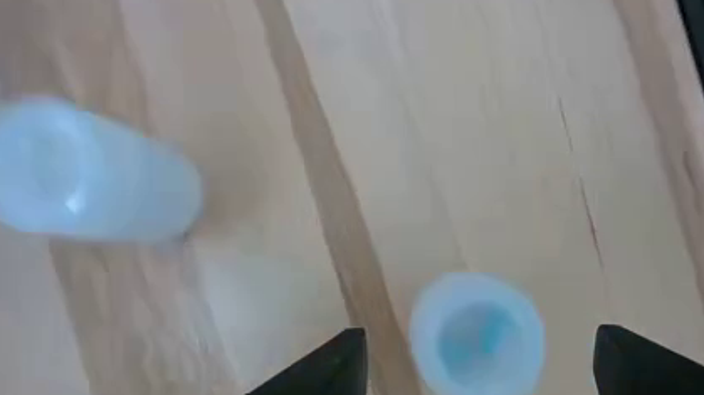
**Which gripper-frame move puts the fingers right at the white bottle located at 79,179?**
Left: 92 mm / up: 30 mm / forward: 28 mm

